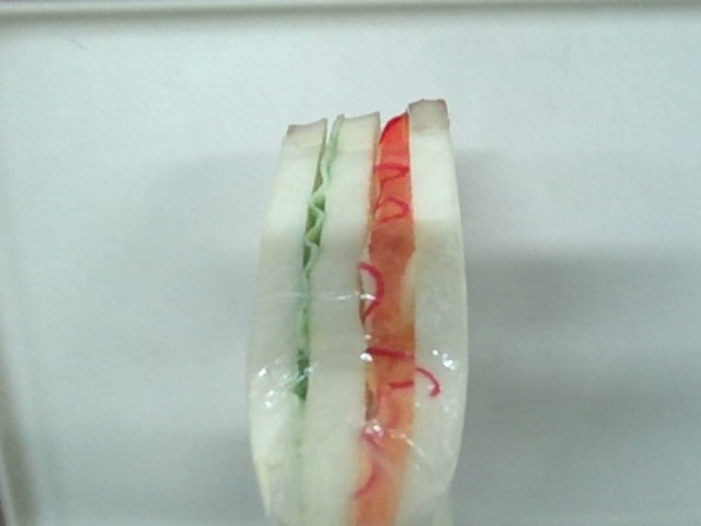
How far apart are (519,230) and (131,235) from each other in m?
0.15

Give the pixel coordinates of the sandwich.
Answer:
(359, 359)

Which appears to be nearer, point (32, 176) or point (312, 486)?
point (312, 486)

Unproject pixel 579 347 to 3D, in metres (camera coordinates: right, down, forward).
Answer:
(0.095, 0.035, 0.262)

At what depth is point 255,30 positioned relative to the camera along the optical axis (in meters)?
0.25

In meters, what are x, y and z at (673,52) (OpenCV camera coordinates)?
(0.122, -0.079, 0.242)

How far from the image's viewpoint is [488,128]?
0.25 meters

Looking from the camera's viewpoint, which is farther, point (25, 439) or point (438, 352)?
point (25, 439)

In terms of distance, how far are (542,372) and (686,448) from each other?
0.08 meters

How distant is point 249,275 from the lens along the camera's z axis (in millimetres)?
262

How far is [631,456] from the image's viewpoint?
269 millimetres

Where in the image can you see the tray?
[668,242]

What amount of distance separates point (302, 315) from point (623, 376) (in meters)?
0.18

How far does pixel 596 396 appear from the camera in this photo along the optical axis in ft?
0.87

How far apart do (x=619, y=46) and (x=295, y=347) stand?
184 millimetres

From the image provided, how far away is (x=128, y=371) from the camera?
270mm

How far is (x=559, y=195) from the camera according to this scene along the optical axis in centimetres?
25.2

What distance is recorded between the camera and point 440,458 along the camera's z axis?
0.403 ft

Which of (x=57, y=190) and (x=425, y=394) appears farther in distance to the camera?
(x=57, y=190)
